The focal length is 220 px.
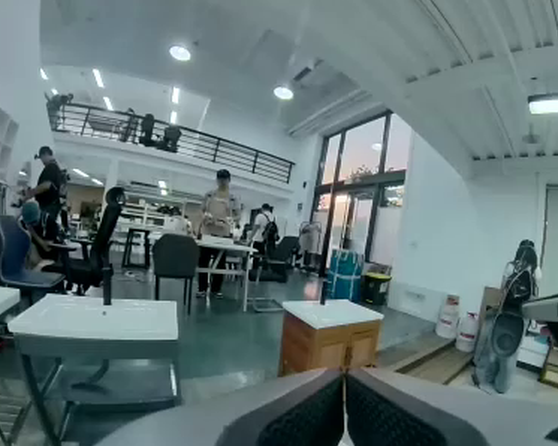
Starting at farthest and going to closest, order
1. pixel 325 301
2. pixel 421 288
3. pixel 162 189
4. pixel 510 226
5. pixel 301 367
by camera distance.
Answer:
pixel 162 189 → pixel 421 288 → pixel 510 226 → pixel 325 301 → pixel 301 367

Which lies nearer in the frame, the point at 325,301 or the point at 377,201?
the point at 325,301

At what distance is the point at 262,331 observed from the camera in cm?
205.3

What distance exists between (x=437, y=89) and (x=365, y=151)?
13.266ft

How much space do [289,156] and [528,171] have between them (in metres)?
6.836

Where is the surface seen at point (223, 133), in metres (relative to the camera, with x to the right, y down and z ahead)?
(-1.740, -2.710, 7.041)

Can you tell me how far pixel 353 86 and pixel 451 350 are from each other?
6112mm

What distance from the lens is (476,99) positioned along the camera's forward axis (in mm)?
1608

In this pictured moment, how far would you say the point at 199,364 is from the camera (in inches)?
53.62

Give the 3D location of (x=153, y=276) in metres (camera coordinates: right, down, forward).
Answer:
(-2.126, 0.810, 3.681)

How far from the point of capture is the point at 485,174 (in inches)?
100.37

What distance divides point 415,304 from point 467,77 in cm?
319.3

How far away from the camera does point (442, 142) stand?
224.6cm

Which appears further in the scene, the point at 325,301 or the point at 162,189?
the point at 162,189

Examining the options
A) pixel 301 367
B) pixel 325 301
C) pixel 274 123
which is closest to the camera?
pixel 301 367

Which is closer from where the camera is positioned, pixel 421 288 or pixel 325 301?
pixel 325 301

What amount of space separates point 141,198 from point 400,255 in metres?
6.687

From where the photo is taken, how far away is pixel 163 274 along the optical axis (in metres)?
2.092

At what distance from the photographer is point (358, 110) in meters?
5.550

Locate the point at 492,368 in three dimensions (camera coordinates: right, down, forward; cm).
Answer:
(214.2, 148.8, 133.2)

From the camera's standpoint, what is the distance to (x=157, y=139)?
6480 millimetres

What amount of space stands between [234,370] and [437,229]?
352.5 cm

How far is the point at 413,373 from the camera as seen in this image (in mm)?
1554
